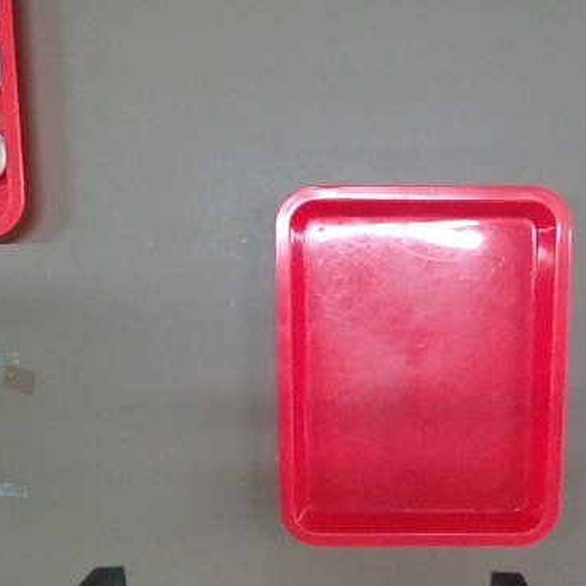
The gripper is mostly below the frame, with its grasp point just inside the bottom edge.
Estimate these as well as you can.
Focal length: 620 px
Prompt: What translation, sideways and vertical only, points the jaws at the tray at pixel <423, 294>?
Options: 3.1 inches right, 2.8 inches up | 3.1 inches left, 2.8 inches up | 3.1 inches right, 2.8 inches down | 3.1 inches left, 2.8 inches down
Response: 3.1 inches right, 2.8 inches up

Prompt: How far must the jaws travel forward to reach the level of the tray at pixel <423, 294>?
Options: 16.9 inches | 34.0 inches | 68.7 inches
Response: 16.9 inches

